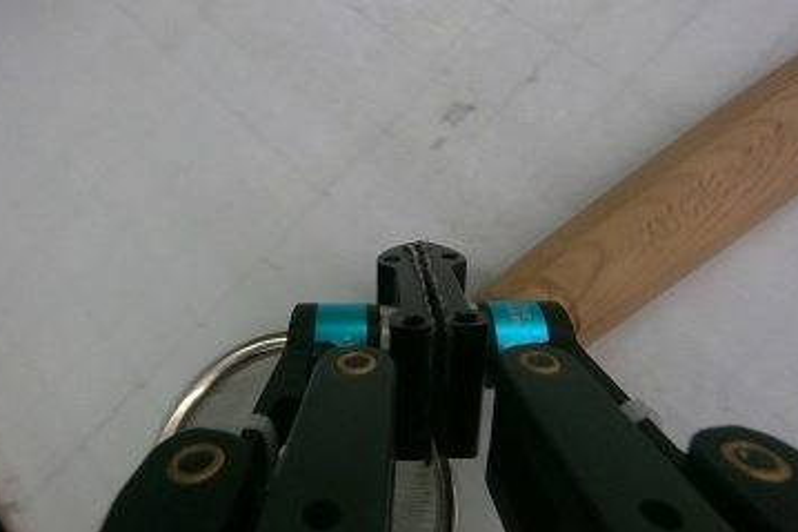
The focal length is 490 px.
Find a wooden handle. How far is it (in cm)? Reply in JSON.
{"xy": [696, 205], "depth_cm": 10.1}
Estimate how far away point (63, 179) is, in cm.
15.4
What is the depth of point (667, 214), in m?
0.102
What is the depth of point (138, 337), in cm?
13.4
